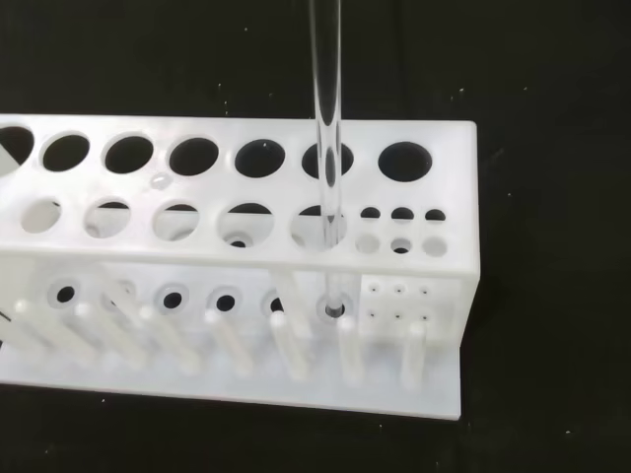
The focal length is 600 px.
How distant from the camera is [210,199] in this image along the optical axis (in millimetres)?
241

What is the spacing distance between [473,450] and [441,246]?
0.341 ft

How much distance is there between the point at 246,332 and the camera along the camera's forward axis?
0.989 feet

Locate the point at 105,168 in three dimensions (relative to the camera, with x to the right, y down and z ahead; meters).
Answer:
(-0.089, -0.029, 0.254)

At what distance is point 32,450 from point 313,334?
0.143 m

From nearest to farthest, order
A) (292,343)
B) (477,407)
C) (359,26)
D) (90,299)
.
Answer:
(292,343) → (477,407) → (90,299) → (359,26)

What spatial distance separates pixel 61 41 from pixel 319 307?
0.279 meters

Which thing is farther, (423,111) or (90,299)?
(423,111)

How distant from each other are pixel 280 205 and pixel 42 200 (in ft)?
0.326

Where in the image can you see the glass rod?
(327,148)

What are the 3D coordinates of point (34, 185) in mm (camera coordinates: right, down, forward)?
(-119, -22, 254)

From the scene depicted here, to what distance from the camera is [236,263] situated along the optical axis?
229mm

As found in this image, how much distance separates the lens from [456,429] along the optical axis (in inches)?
10.76

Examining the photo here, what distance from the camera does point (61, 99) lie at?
40.0 cm

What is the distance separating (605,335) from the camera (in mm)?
288

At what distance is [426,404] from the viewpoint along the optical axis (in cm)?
27.6

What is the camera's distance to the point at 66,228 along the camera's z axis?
0.241 metres

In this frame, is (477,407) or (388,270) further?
(477,407)
